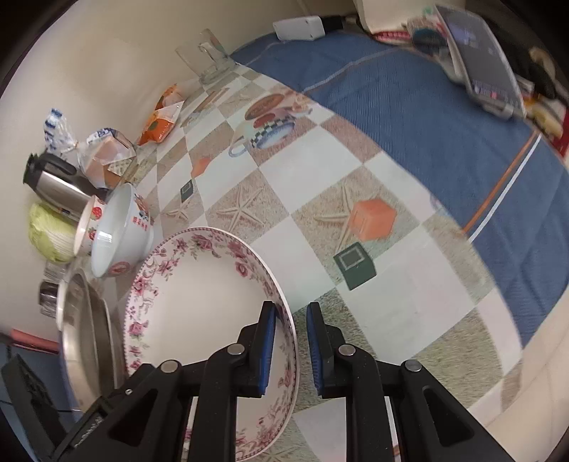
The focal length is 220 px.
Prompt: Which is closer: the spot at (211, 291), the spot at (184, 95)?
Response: spot at (211, 291)

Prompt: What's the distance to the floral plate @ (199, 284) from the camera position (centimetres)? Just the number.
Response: 16.2

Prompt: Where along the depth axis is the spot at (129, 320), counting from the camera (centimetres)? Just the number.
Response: 16.3

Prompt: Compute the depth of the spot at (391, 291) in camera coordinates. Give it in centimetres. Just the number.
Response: 11.5

